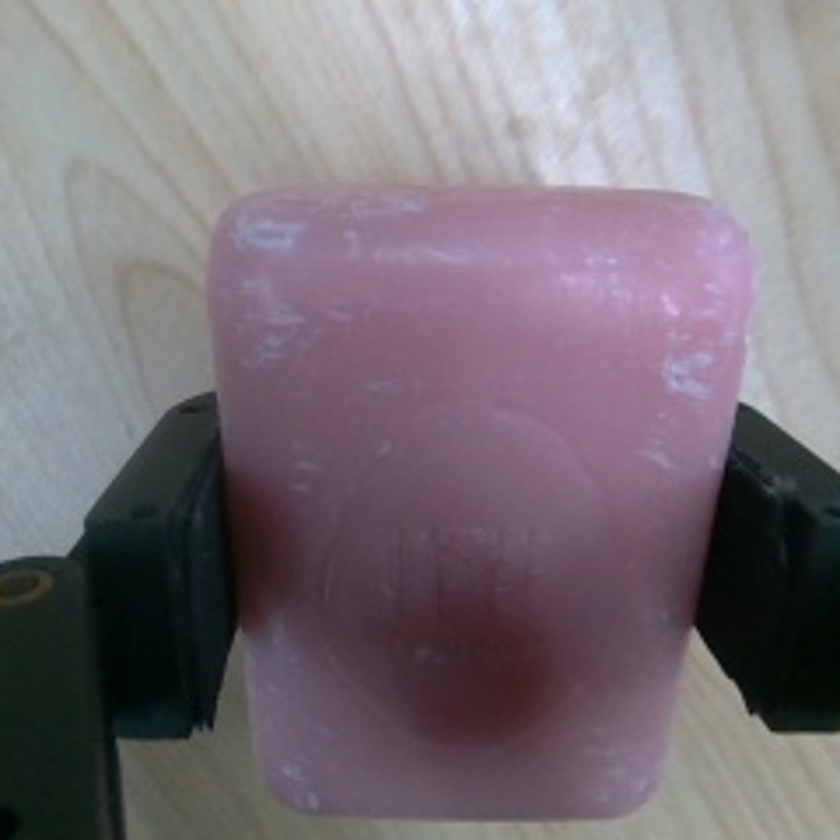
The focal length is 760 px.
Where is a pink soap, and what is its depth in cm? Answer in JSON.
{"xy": [477, 341], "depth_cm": 6.7}
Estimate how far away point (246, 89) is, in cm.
10.2
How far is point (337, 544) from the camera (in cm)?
7.5
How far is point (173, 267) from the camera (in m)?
0.110
